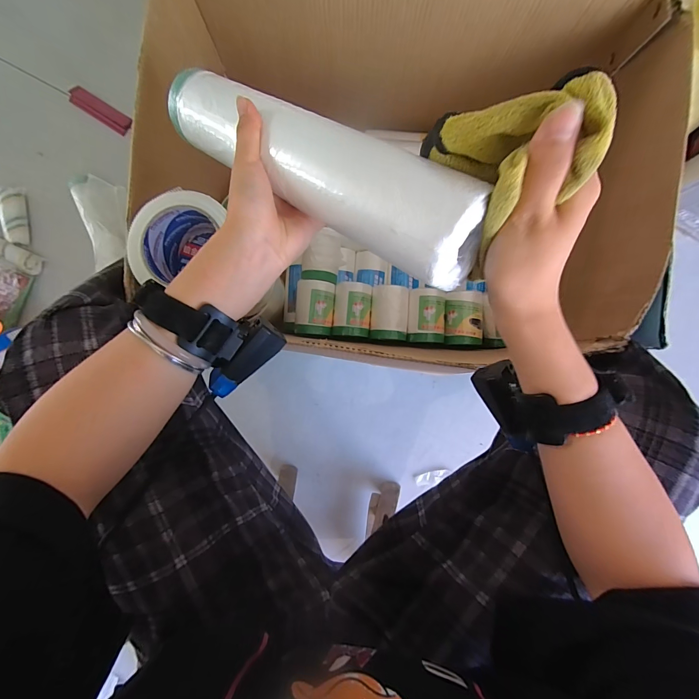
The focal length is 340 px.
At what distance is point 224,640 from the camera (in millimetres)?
314

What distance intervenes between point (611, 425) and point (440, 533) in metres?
0.22

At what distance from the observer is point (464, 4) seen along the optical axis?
0.43 m

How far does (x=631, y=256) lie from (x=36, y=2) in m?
1.70

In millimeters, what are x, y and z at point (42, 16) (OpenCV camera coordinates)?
(-951, -1031, 1060)

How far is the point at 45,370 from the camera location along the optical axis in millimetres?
252

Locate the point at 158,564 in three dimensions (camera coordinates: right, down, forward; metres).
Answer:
(-0.163, 0.184, 0.292)

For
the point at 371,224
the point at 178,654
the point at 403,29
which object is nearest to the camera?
the point at 371,224

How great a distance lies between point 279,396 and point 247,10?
606mm

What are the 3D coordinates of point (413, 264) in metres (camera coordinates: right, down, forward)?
(0.039, -0.051, 0.206)

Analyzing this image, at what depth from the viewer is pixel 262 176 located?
25.2 cm

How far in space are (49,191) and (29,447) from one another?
783 mm

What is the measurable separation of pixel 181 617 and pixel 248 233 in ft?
1.08

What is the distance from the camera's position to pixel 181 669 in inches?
11.23

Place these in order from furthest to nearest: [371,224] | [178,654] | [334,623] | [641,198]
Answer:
1. [641,198]
2. [334,623]
3. [178,654]
4. [371,224]

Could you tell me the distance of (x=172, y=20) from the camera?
0.43 metres

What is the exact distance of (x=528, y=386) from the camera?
0.24 m

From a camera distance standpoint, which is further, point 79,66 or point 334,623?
point 79,66

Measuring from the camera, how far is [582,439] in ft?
0.72

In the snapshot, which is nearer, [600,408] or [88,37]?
[600,408]

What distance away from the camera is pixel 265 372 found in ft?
2.23

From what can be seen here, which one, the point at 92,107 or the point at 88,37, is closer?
the point at 92,107

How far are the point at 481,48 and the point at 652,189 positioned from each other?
306 mm
